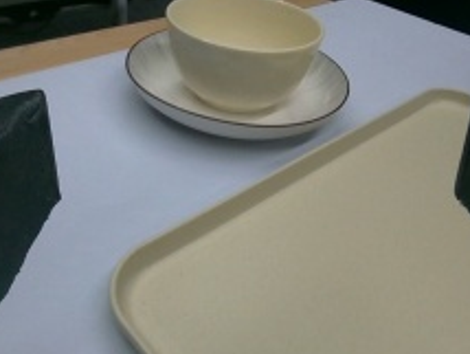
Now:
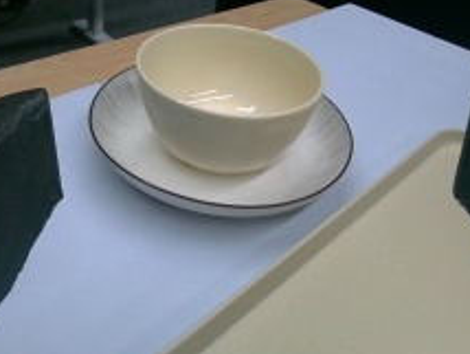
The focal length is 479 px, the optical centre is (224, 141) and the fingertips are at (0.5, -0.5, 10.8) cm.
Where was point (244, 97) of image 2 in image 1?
[256, 43]
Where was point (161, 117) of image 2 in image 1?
[187, 59]
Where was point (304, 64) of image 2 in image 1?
[307, 20]
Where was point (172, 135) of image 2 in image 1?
[196, 74]
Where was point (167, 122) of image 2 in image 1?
[191, 62]
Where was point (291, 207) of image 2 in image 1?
[292, 131]
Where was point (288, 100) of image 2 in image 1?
[292, 42]
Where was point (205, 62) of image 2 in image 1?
[224, 17]
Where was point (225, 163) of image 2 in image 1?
[239, 100]
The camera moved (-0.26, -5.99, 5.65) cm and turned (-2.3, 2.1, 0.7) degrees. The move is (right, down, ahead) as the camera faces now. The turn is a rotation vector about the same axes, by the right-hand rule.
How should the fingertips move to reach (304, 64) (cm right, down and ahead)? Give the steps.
Match in image 1: (307, 20)
Lens distortion: small
Without the rotation = (307, 20) rotated by (2.3, -2.1, -0.7) degrees = (288, -1)
Disparity in y = -1 - 64 = -65 px
Pixels from centre = -1 - 141 = -142 px
Depth = (focal length * move down - pixels from centre * move ahead) / disparity = (479 * (-5.99) - (-142) * 5.65) / (-65) = (-2869.21 - (-802.3)) / (-65) = -2066.91 / (-65) = 31.8 cm
Right of the camera = (x - centre x) * depth / focal length = (304 - 224) * 31.8 / 479 = 5.3 cm
Down from the camera = (y - centre y) * depth / focal length = (64 - 141) * 31.8 / 479 = -5.1 cm
From the fingertips = (right, down, depth) - fingertips = (5.3, -5.1, 31.8) - (0.5, -0.5, 10.8) = (4.8, -4.6, 21.0) cm
If I closed now, would that point be between the fingertips? no
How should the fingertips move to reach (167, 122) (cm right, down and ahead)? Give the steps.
Match in image 1: (191, 62)
Lens distortion: small
Without the rotation = (191, 62) rotated by (2.3, -2.1, -0.7) degrees = (172, 42)
Disparity in y = 42 - 122 = -80 px
Pixels from centre = 42 - 141 = -99 px
Depth = (focal length * move down - pixels from centre * move ahead) / disparity = (479 * (-5.99) - (-99) * 5.65) / (-80) = (-2869.21 - (-559.35)) / (-80) = -2309.86 / (-80) = 28.9 cm
Right of the camera = (x - centre x) * depth / focal length = (167 - 224) * 28.9 / 479 = -3.4 cm
Down from the camera = (y - centre y) * depth / focal length = (122 - 141) * 28.9 / 479 = -1.1 cm
From the fingertips = (right, down, depth) - fingertips = (-3.4, -1.1, 28.9) - (0.5, -0.5, 10.8) = (-3.9, -0.6, 18.1) cm
If I closed now, would that point be between the fingertips? no
